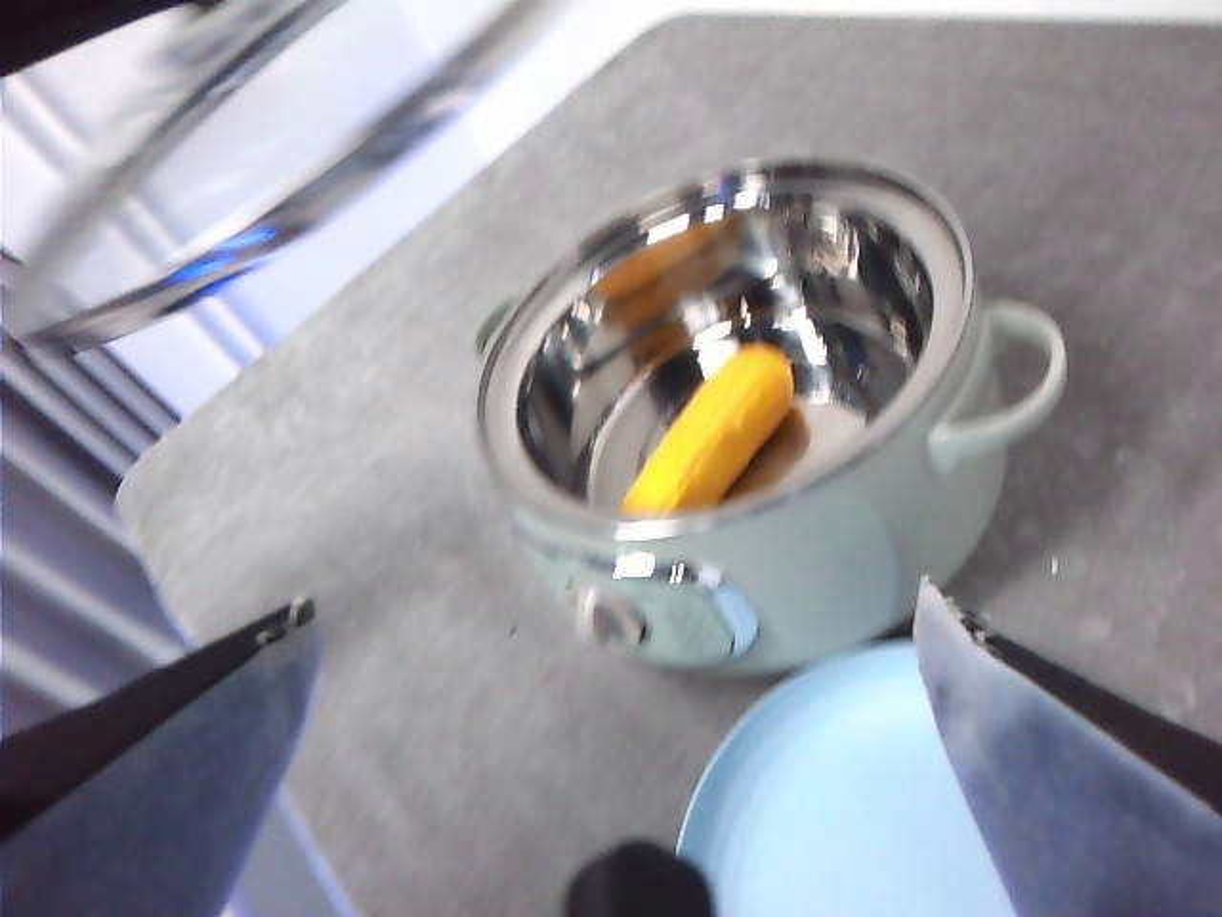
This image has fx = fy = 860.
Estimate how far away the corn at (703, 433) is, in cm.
44.0
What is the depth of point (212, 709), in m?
0.08
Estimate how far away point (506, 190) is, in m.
0.87
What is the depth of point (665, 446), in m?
0.43
